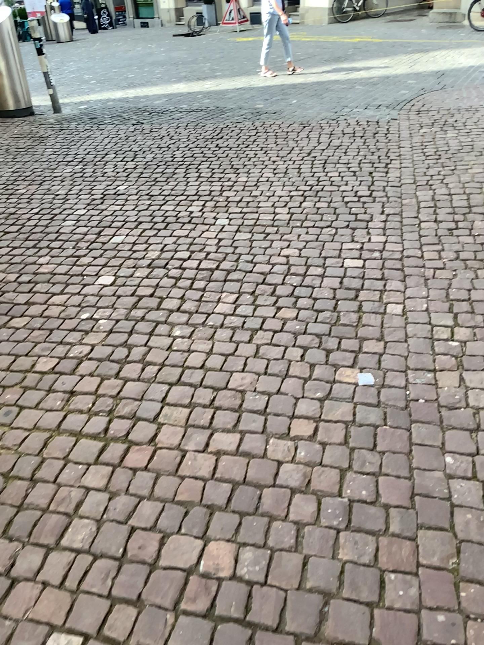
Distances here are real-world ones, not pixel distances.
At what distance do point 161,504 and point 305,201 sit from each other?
2.66 meters

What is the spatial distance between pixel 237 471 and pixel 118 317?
1.19 metres

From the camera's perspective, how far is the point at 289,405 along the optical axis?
209 cm

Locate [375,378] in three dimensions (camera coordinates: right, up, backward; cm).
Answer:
(55, -25, -218)

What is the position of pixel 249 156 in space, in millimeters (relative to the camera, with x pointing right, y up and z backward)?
(80, 1476, -4980)

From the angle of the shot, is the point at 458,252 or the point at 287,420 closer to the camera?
the point at 287,420

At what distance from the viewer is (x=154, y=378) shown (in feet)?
7.52

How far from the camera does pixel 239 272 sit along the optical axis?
3.04 meters

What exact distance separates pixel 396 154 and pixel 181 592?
13.7 feet

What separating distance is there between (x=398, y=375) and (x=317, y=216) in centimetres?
170

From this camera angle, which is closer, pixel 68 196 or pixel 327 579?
pixel 327 579

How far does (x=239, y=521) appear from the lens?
65.4 inches

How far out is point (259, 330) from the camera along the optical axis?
254 cm

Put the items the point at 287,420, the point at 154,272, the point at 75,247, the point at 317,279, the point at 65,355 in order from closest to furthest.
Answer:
the point at 287,420, the point at 65,355, the point at 317,279, the point at 154,272, the point at 75,247

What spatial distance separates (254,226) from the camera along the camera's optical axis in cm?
355

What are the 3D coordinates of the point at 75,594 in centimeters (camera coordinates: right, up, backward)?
(-46, -78, -151)

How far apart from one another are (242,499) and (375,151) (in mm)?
3915

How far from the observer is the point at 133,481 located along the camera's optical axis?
183 cm

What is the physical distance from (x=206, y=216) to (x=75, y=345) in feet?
5.10

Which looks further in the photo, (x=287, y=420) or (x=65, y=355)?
(x=65, y=355)

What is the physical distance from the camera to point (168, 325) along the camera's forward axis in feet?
8.63

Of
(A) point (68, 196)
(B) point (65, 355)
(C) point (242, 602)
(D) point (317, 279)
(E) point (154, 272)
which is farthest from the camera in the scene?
(A) point (68, 196)

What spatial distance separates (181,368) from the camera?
7.67 feet
